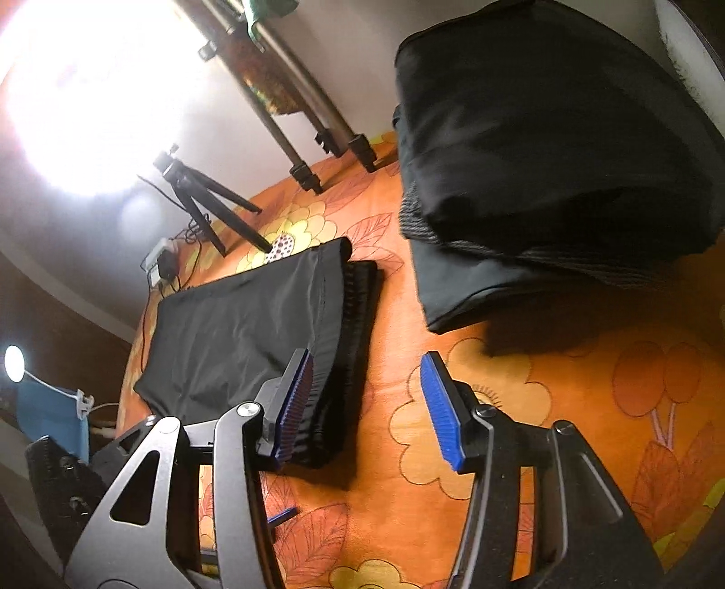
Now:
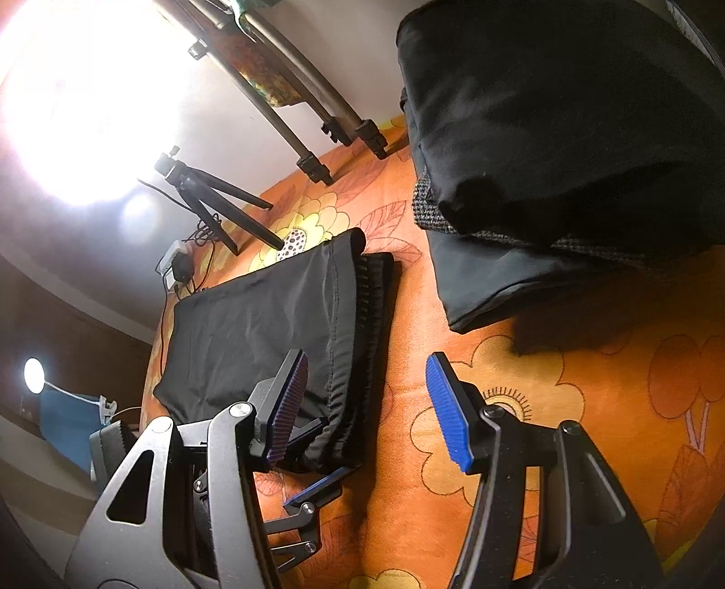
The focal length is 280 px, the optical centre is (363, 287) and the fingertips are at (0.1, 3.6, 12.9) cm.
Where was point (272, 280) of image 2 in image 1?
[259, 281]
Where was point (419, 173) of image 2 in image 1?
[406, 188]
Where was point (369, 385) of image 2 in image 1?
[349, 382]
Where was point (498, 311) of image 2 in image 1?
[471, 313]
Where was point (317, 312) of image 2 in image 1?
[303, 313]
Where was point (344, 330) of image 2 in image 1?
[329, 331]
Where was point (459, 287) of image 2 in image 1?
[438, 291]
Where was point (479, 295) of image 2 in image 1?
[455, 299]
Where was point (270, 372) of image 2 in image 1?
[254, 370]
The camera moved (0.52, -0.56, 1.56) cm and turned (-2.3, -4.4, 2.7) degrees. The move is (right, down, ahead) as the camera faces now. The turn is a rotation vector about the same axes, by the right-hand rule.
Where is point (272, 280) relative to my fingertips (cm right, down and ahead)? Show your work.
Same point in image 1: (259, 281)
Lens distortion: too large to triangulate
Depth ≈ 30.3 cm
Right of the camera ≈ -10.3 cm
Down from the camera ≈ -0.8 cm
Offset = (right, down, depth) - fingertips = (-10.3, -0.8, 30.3) - (0.1, 3.6, 12.9) = (-10.4, -4.4, 17.4) cm
Is that point where the fingertips would close? no
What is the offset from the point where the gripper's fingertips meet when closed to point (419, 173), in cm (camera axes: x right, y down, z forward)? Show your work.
Same point in image 1: (406, 188)
Lens distortion: small
With the camera's turn undone = (406, 188) rotated by (2.3, 4.4, -2.7) degrees = (424, 171)
Parallax in x = 424 - 419 = 5 px, too small to triangulate
Depth ≈ 19.0 cm
Right of the camera ≈ 4.1 cm
Down from the camera ≈ -8.3 cm
Offset = (right, down, depth) - fingertips = (4.1, -8.3, 19.0) - (0.1, 3.6, 12.9) = (4.0, -11.9, 6.1) cm
Is that point where the fingertips would close? no
